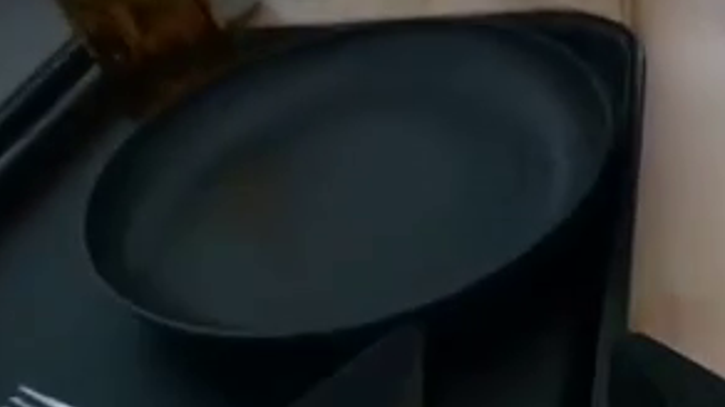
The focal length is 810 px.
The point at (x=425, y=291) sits 34 cm from the camera.
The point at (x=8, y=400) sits 35 cm from the camera.
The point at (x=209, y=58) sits 53 cm from the camera.
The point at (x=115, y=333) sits 37 cm from the camera.
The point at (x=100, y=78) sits 57 cm from the camera.
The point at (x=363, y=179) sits 42 cm from the camera.
